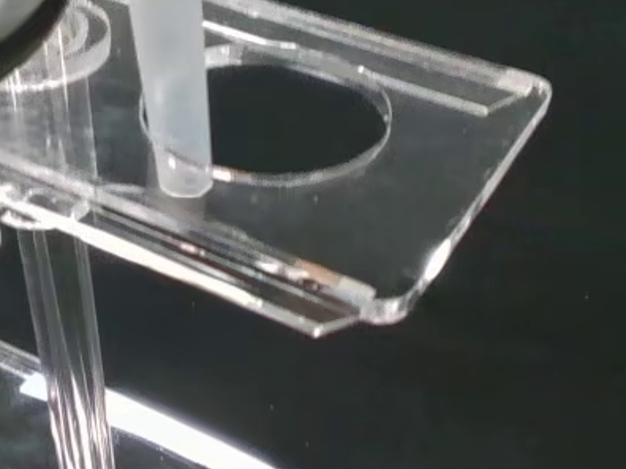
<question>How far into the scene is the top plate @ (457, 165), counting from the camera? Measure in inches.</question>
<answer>Around 6.5 inches.</answer>
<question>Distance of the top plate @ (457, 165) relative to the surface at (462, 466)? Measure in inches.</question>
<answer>I get 8.0 inches.</answer>
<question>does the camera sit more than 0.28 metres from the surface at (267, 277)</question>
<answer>No.</answer>
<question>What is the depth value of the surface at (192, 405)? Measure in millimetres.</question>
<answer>It's about 357 millimetres away.</answer>
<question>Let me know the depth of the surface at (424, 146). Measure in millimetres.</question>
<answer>171 millimetres, roughly.</answer>
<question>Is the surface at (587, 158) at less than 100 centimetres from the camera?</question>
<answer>Yes.</answer>
